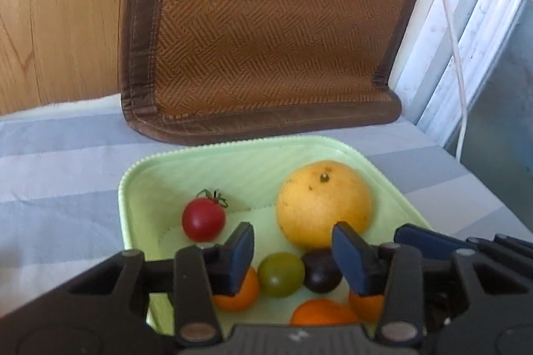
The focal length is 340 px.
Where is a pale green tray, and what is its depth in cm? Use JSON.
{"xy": [144, 184], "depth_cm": 18.7}
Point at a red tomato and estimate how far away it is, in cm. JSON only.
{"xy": [203, 218], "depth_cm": 19.9}
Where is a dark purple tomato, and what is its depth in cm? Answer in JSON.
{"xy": [322, 272], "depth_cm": 18.9}
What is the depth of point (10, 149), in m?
0.224
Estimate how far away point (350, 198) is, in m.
0.202
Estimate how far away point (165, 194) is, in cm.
20.1
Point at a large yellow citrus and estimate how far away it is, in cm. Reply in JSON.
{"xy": [323, 203], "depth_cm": 19.8}
